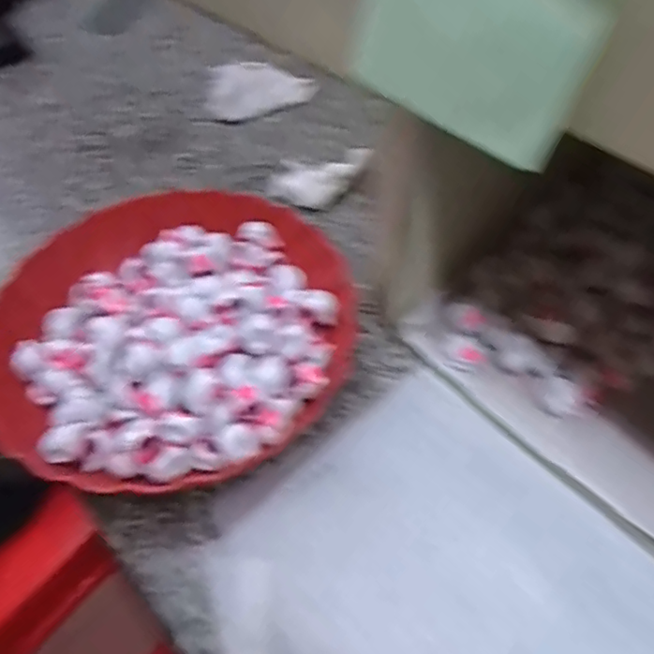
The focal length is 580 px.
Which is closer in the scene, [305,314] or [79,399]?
[79,399]

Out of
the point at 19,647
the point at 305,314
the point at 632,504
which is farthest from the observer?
the point at 19,647

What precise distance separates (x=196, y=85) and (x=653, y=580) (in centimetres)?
62.7

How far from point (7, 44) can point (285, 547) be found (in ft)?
2.44

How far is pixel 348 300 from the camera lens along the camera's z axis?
41.8cm

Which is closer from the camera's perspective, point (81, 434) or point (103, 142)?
point (81, 434)

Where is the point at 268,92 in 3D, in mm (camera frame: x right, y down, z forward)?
(-65, -261, 646)

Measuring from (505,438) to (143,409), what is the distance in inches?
9.01

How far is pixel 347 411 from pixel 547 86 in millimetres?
249

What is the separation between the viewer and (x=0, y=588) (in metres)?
0.60

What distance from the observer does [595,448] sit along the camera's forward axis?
357mm

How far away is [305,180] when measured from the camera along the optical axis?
525 mm

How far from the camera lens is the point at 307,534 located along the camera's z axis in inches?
13.44

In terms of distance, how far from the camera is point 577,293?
1.322 ft

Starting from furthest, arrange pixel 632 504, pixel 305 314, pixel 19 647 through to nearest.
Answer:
pixel 19 647 > pixel 305 314 > pixel 632 504

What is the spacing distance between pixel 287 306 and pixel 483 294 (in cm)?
14.0

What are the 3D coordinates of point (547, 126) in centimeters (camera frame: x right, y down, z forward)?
(8.2, -7.4, 21.5)

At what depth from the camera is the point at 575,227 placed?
433 millimetres

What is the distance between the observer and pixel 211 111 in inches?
24.81

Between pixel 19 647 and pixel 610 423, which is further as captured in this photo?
pixel 19 647

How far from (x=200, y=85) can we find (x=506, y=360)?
0.48 metres

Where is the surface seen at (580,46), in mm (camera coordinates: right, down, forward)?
(87, -97, 200)

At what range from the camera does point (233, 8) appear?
1.16m
